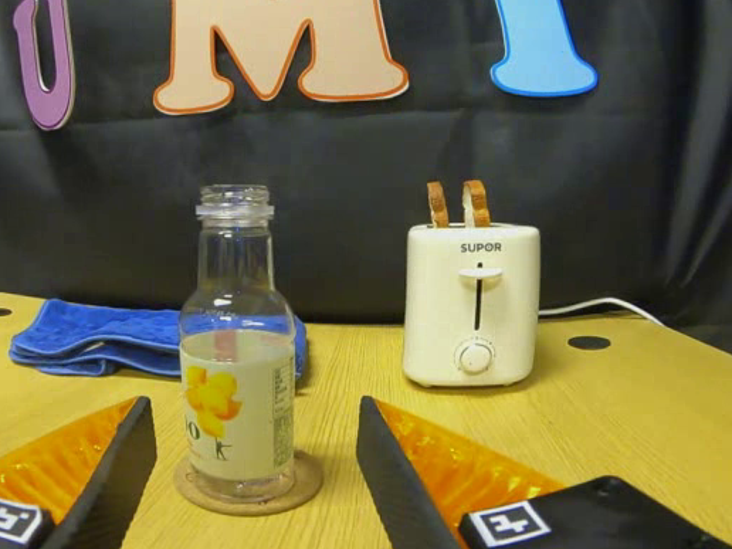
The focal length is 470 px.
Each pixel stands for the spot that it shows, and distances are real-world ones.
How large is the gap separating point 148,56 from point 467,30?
46.4 cm

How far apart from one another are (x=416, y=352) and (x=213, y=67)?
49.5 cm

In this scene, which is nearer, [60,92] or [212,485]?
[212,485]

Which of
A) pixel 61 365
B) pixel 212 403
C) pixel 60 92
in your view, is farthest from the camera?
pixel 60 92

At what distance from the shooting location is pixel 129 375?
0.378m

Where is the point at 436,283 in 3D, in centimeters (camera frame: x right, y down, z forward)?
(5.9, 0.9, 37.9)

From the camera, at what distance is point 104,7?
511 mm

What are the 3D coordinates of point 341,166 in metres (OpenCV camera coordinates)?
(-0.030, -0.157, 0.571)

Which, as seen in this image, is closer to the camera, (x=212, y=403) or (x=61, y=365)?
(x=212, y=403)

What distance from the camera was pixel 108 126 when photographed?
1.830ft

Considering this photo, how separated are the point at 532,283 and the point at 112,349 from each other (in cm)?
37.6

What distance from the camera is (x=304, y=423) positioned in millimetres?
330

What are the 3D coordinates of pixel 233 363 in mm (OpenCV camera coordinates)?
(-57, 47, 195)

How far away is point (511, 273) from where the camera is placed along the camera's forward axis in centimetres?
36.6

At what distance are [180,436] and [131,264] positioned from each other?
1.358 feet

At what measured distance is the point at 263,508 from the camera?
0.695 feet

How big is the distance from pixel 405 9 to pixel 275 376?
564 millimetres

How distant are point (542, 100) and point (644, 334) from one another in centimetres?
37.2

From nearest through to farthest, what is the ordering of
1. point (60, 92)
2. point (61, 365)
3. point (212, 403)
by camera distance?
point (212, 403)
point (61, 365)
point (60, 92)

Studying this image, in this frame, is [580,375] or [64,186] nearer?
[580,375]

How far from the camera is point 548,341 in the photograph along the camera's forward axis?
0.526 metres

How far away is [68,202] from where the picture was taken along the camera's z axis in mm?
582

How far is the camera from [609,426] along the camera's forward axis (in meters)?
0.297
